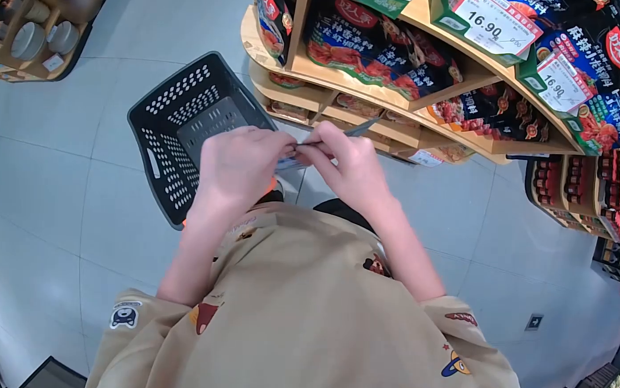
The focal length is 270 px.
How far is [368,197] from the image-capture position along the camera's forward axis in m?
0.280

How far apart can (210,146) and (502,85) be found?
614 mm

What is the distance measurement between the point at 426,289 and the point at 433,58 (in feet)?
1.486

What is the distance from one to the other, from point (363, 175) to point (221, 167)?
5.25 inches

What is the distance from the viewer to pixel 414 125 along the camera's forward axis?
1009 mm

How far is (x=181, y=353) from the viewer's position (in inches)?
6.89

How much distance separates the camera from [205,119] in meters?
1.209

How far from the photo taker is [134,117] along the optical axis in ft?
2.505

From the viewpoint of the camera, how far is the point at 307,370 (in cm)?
15.6

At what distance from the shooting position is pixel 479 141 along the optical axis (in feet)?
2.520

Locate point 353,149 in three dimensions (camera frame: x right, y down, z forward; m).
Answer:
(0.041, -0.043, 0.255)

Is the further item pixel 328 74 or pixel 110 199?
pixel 110 199

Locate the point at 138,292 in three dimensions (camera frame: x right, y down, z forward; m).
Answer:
(-0.216, 0.120, 0.275)

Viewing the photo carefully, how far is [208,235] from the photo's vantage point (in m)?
0.257

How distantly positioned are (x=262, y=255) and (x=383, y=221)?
184 millimetres

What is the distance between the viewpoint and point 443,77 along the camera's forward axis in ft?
1.638

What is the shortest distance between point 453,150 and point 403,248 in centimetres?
88.5

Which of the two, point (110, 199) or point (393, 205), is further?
point (110, 199)

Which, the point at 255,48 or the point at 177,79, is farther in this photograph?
the point at 177,79

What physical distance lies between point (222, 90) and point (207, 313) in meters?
1.115

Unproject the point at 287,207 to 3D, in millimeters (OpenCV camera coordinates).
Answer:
(-38, 23, 448)

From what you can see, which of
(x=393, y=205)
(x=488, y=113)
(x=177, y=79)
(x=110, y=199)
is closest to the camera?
(x=393, y=205)

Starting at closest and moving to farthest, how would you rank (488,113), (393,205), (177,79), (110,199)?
(393,205)
(488,113)
(177,79)
(110,199)
